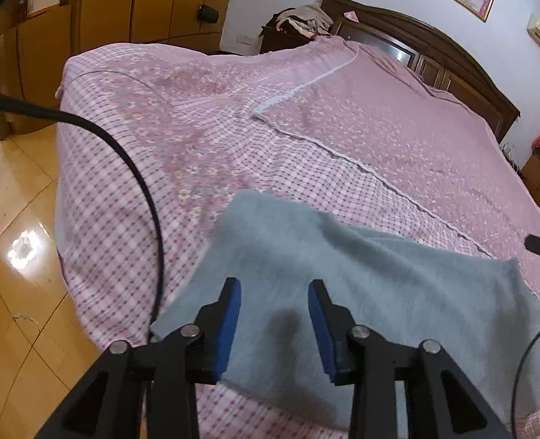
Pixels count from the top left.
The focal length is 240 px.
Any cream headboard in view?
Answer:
no
Estimate the camera's range to the spot at (305,300). Give it in millimeters. Just the number.
Answer:
146
Point to the dark wooden headboard. (Use not visible if it's out of view.)
Answer:
(440,48)
